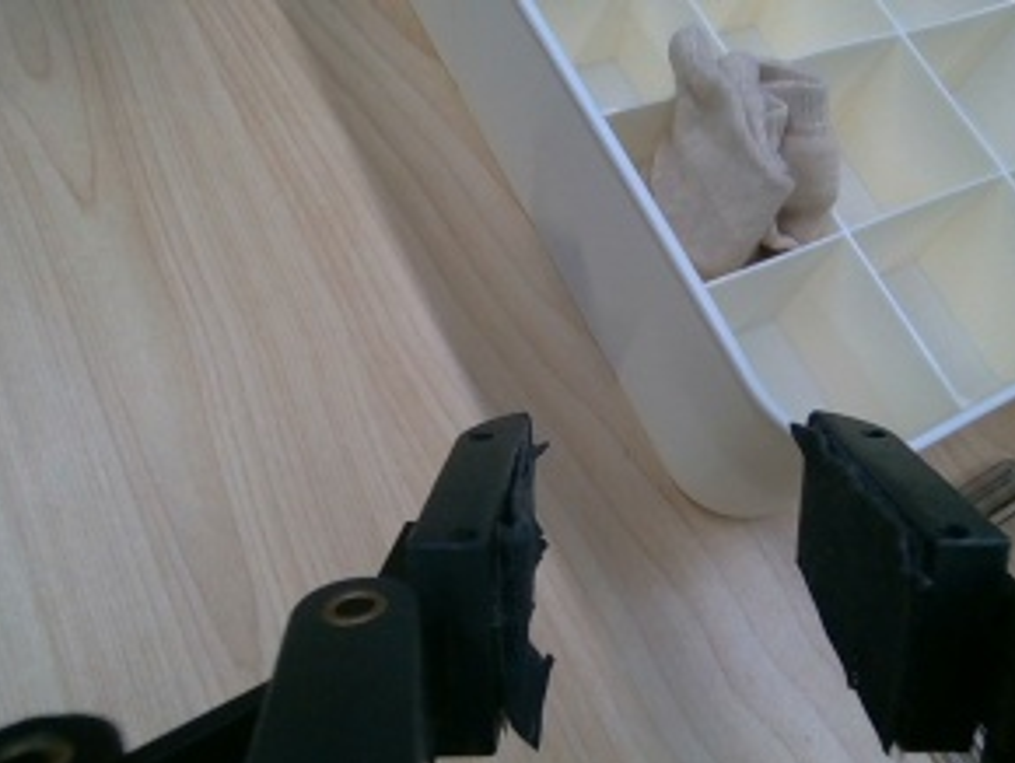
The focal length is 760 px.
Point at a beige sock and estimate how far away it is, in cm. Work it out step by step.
Location: (722, 180)
Opposite edges: (722, 57), (722, 271)
Apparent size = 271 - 57 = 214 px
Real size: about 5.2 cm
Depth = focal length * real size / apparent size = 760 * 5.2 / 214 = 18.5 cm
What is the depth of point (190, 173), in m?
0.229
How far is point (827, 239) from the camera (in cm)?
20.4
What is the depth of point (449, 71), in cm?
26.0
